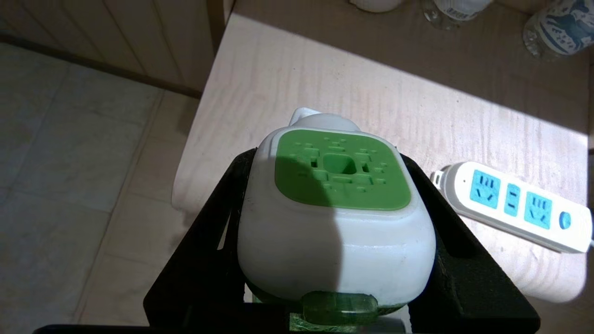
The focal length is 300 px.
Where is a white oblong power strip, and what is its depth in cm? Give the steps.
Position in the image: (515, 206)
Edge pixels: (503, 229), (522, 180)
Apparent size = √((522 - 503)² + (229 - 180)²) = 53 px
Real size ≈ 5.5 cm
Depth = focal length × real size / apparent size = 300 × 5.5 / 53 = 31.1 cm
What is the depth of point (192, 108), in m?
1.087
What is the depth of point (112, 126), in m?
1.034
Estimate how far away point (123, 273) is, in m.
0.959
